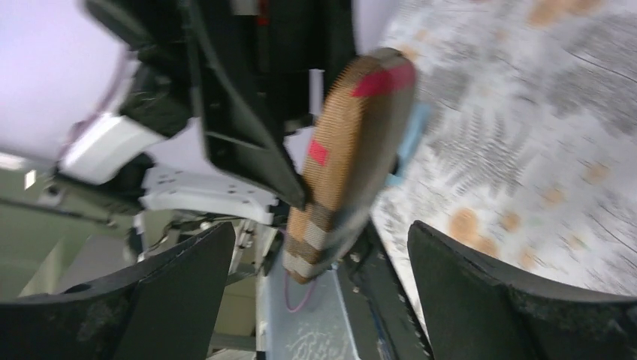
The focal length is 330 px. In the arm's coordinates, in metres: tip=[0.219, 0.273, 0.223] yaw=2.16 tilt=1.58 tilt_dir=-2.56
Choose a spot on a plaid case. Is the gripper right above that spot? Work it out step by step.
Plaid case: pixel (361, 125)
Spot straight below the gripper: (606, 299)
Gap right in the image ≈ 0.044 m, ignoring height (the point only appears left of the landing spot because of the viewpoint)
Gap up in the image ≈ 0.021 m
Image right, in the arm's axes = (cos(yaw), sin(yaw)) = (cos(2.16), sin(2.16)) = (-0.556, 0.831)
Image up, in the arm's axes = (-sin(yaw), cos(yaw)) = (-0.831, -0.556)
Move = gap right × image right + gap up × image up = 0.044 × (-0.556, 0.831) + 0.021 × (-0.831, -0.556) = (-0.042, 0.025) m
Goal = tip + move = (0.219, 0.273) + (-0.042, 0.025) = (0.177, 0.298) m
Distance to move = √((-0.042)² + 0.025²) = 0.049 m
Lined up (within 0.02 m)? 0.049 ≥ 0.02, so no
